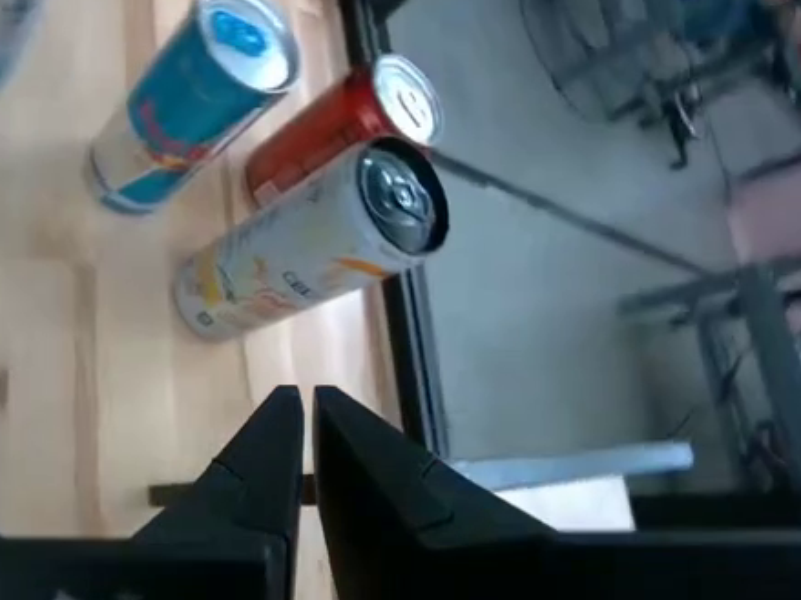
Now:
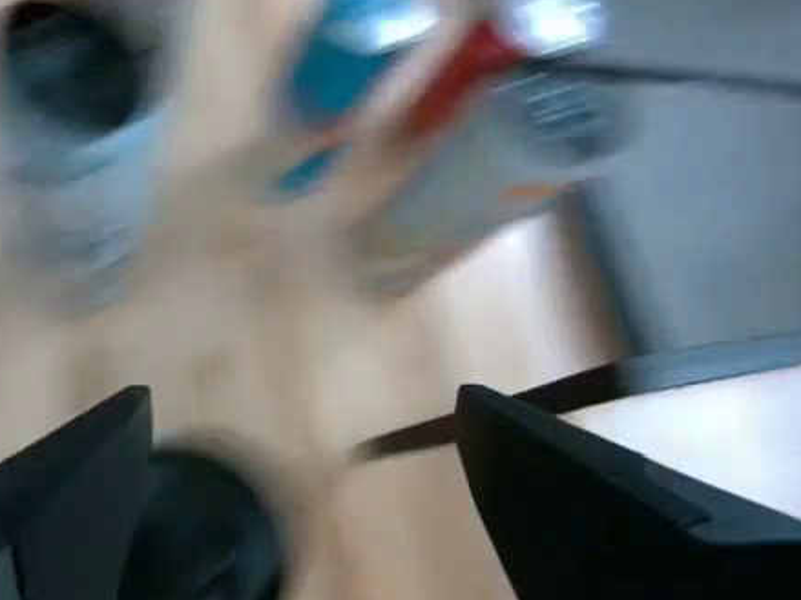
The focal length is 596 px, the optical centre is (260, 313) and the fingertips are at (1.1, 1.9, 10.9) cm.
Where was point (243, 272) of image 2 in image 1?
[59, 277]
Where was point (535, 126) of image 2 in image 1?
[375, 205]
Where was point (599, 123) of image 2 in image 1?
[428, 218]
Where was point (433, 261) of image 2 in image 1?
[258, 313]
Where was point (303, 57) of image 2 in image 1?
[159, 74]
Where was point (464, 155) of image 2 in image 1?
[308, 215]
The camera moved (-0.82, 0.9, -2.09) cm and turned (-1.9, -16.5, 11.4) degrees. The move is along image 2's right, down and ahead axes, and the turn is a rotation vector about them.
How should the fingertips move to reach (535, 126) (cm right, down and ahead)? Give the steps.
Same point in image 1: (375, 205)
Lens distortion: small
Without the rotation = (375, 205) rotated by (1.9, 16.5, -11.4) degrees = (540, 131)
Shift in x = 540 - 535 = 5 px, too small to triangulate
Depth ~ 22.9 cm
Right of the camera = (x - centre x) * depth / focal length = (535 - 260) * 22.9 / 596 = 10.6 cm
Down from the camera = (y - centre y) * depth / focal length = (126 - 313) * 22.9 / 596 = -7.2 cm
Offset = (right, down, depth) - fingertips = (10.6, -7.2, 22.9) - (1.1, 1.9, 10.9) = (9.5, -9.1, 12.0) cm
Between the fingers? no
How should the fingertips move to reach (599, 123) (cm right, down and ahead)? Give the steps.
Same point in image 1: (428, 218)
Lens distortion: small, but the parallax is too slight for a reliable depth
Depth ~ 23.6 cm
Right of the camera ~ 13.6 cm
Down from the camera ~ -7.6 cm
Offset = (right, down, depth) - fingertips = (13.6, -7.6, 23.6) - (1.1, 1.9, 10.9) = (12.5, -9.5, 12.7) cm
Between the fingers? no
